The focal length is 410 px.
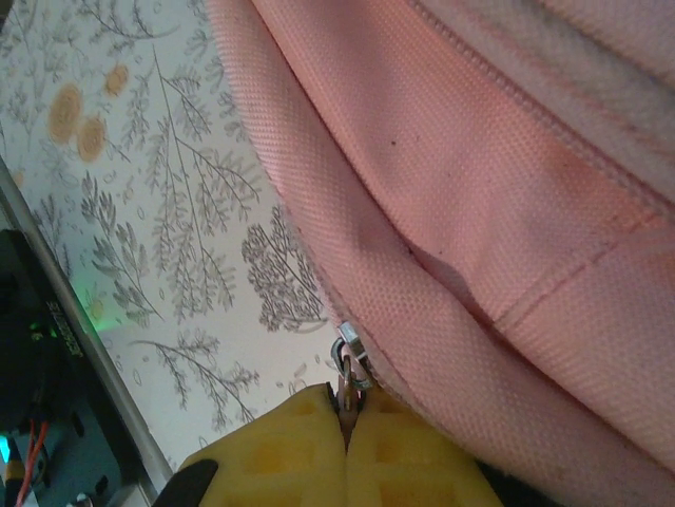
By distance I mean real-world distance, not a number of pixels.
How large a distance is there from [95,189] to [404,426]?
242 mm

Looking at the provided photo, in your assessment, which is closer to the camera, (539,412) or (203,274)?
(539,412)

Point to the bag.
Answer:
(475, 190)

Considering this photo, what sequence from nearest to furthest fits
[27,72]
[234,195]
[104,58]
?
[234,195], [104,58], [27,72]

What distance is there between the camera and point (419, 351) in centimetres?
7.1

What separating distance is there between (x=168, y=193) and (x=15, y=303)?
0.14 metres

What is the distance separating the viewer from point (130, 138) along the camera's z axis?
0.759 feet

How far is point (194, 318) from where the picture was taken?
0.630ft

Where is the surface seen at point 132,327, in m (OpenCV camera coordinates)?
(-0.108, 0.039, 0.213)

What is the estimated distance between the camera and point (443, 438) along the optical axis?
0.224 ft

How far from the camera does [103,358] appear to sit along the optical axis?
22.2 cm

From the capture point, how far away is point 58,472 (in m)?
0.22

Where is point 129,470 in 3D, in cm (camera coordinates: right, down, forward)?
(-10.2, 10.4, 19.6)

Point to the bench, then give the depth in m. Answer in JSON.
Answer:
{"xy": [158, 190], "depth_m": 0.214}

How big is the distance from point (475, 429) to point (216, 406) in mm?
143

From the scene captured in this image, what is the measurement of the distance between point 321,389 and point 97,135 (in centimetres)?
23.7

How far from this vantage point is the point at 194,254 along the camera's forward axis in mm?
196

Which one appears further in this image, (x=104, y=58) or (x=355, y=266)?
(x=104, y=58)

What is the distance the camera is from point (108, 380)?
0.22 metres
